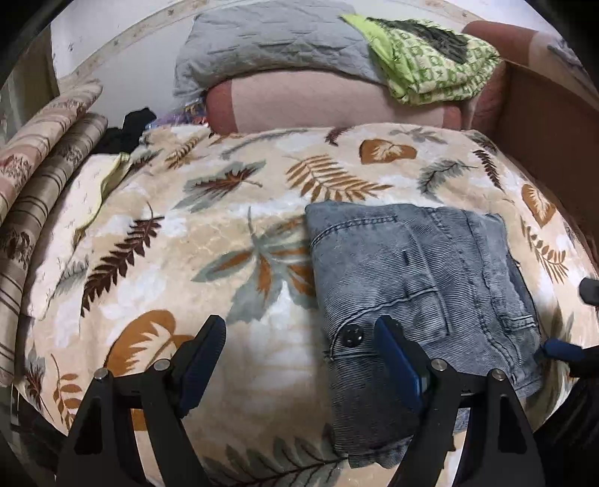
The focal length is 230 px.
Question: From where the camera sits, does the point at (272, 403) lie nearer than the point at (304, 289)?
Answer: Yes

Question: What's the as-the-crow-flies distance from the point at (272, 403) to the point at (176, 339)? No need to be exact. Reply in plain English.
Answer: Around 0.10 meters.

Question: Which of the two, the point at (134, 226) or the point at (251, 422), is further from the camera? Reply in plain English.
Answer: The point at (134, 226), by depth.

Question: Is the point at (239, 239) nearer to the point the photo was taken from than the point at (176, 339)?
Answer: No

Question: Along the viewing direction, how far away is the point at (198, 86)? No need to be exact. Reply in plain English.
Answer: I'd say 0.47 meters.

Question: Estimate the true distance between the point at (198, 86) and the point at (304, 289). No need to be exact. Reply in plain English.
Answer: Looks like 0.64 meters.

